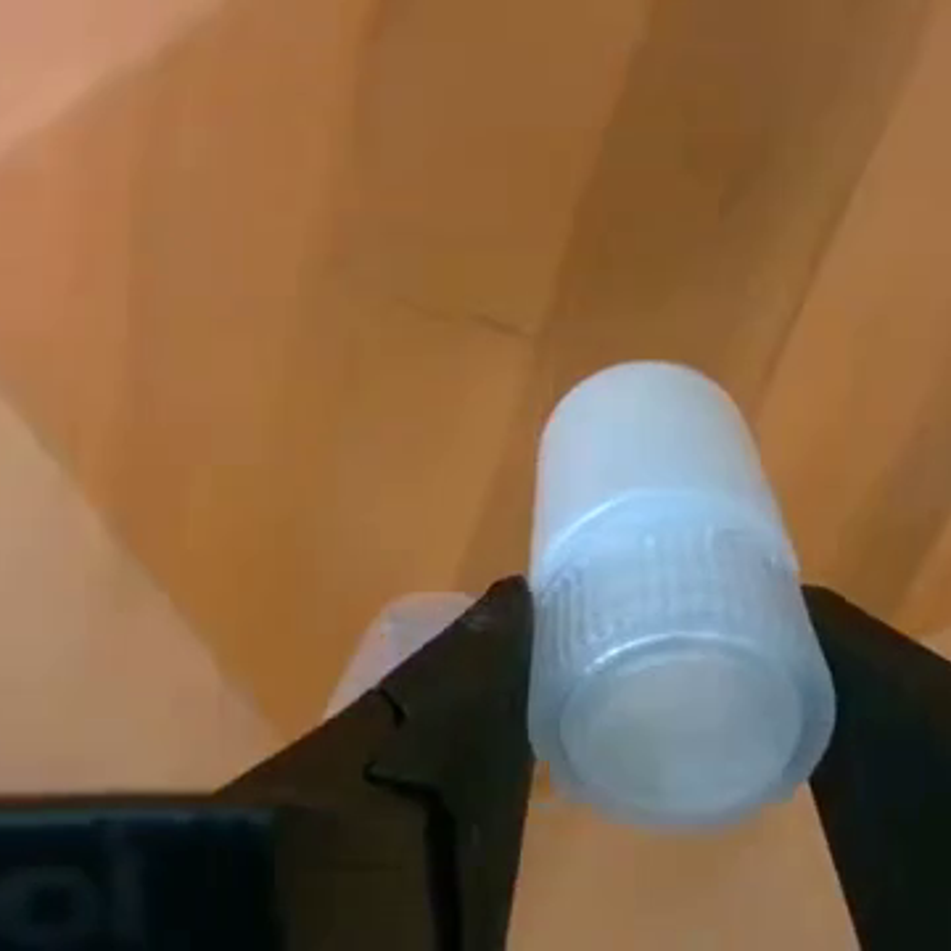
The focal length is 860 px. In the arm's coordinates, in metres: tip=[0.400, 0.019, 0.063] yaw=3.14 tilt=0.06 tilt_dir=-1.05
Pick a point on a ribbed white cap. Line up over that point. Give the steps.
Ribbed white cap: at (667, 635)
Spot straight below the gripper: (676, 631)
Gap right in the picture ≈ -0.002 m
Gap up in the picture ≈ 0.009 m
Picture right, in the arm's axes = (cos(yaw), sin(yaw)) = (cos(3.14), sin(3.14)) = (-1.000, 0.002)
Picture up, in the arm's axes = (-sin(yaw), cos(yaw)) = (-0.002, -1.000)
Move = gap right × picture right + gap up × picture up = -0.002 × (-1.000, 0.002) + 0.009 × (-0.002, -1.000) = (0.002, -0.009) m
New position = tip + move = (0.400, 0.019) + (0.002, -0.009) = (0.402, 0.010) m
Distance to move = √(0.002² + (-0.009)²) = 0.009 m
Lined up already (within 0.02 m)? 0.009 < 0.02, so yes
